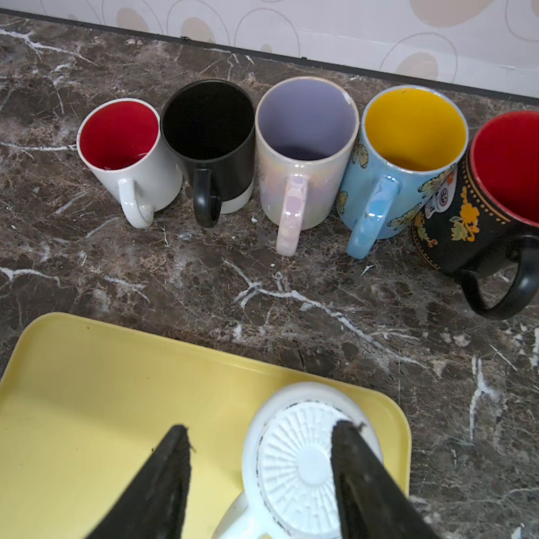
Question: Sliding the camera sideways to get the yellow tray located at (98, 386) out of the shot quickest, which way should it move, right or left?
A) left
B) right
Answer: B)

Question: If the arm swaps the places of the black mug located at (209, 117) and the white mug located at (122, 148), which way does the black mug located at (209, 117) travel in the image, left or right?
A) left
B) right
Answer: A)

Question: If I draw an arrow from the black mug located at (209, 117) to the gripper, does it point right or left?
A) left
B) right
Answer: B)

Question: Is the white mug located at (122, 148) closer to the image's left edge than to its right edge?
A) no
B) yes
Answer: B)

